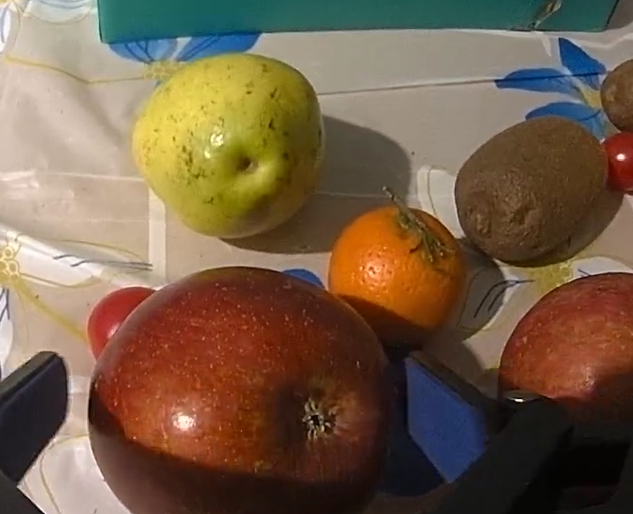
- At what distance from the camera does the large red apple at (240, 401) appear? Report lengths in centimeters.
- 11.4 centimeters.
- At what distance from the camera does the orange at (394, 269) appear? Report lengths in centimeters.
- 18.2 centimeters.
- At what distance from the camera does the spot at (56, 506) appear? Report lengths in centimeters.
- 16.0 centimeters.
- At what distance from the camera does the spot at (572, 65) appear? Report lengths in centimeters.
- 31.9 centimeters.
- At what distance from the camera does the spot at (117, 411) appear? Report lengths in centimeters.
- 11.9 centimeters.
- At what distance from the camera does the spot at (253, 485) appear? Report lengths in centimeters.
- 11.3 centimeters.
